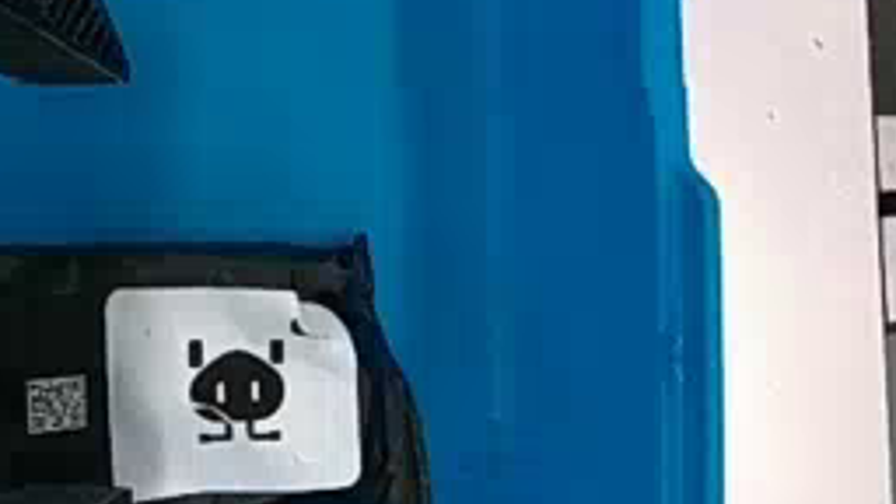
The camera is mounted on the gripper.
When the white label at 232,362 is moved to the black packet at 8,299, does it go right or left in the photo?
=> Left
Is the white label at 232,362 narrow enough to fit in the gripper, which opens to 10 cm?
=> Yep
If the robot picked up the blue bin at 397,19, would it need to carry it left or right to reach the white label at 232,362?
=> Left
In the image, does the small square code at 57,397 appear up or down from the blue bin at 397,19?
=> Down
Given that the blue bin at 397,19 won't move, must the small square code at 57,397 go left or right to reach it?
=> Right
